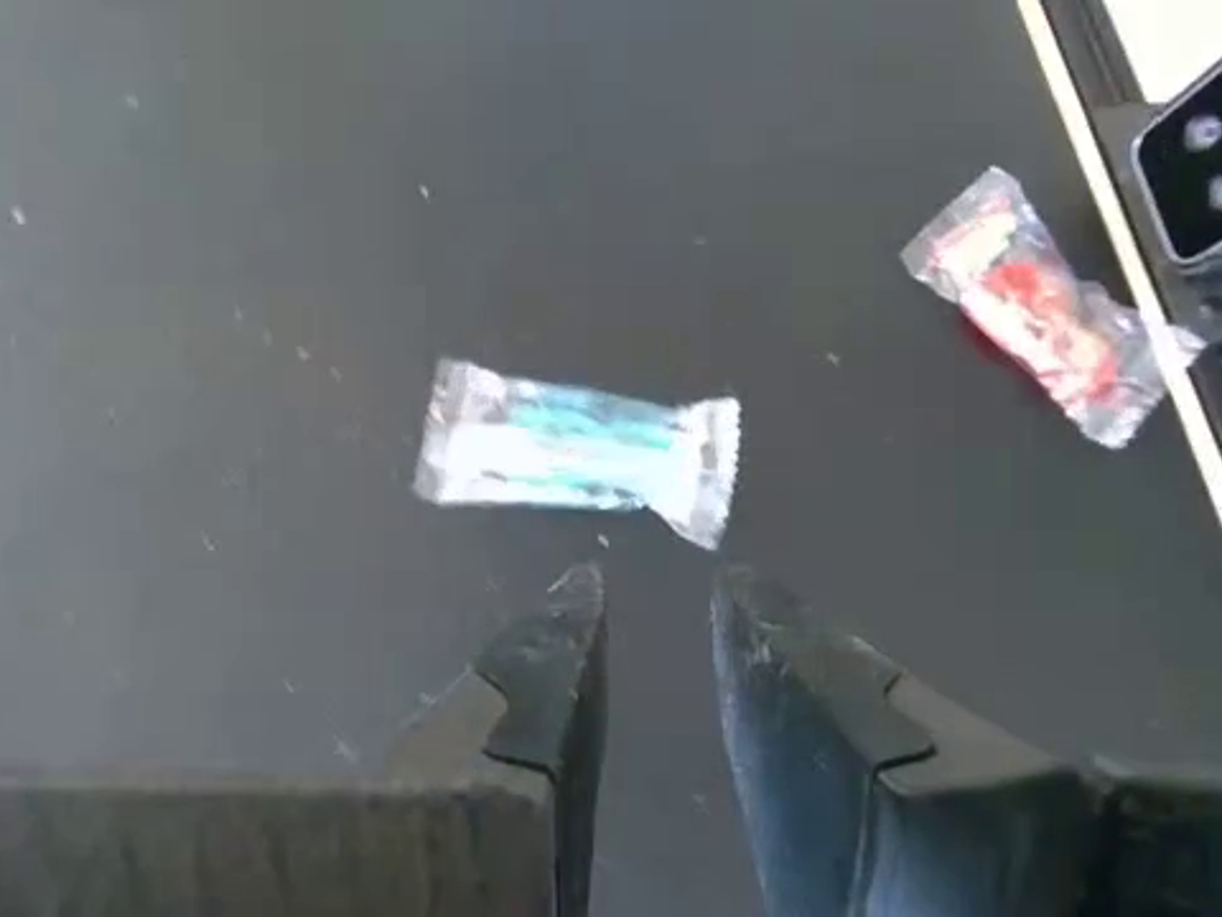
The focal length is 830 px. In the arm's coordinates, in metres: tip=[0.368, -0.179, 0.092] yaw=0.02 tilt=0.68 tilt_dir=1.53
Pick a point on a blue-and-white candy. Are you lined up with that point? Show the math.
Blue-and-white candy: at (576, 452)
Where the gripper would land if lowered vertically: (618, 672)
Offset right in the image ~ -0.011 m
Offset up in the image ~ 0.055 m
Image right, in the arm's axes = (cos(yaw), sin(yaw)) = (cos(0.02), sin(0.02)) = (1.000, 0.020)
Image up, in the arm's axes = (-sin(yaw), cos(yaw)) = (-0.020, 1.000)
Move = offset right * image right + offset up * image up = -0.011 * (1.000, 0.020) + 0.055 * (-0.020, 1.000) = (-0.012, 0.055) m
Target = tip + move = (0.368, -0.179) + (-0.012, 0.055) = (0.356, -0.124) m
Length of the move = sqrt((-0.012)**2 + 0.055**2) = 0.056 m
Lined up (within 0.02 m)? 0.056 >= 0.02, so no
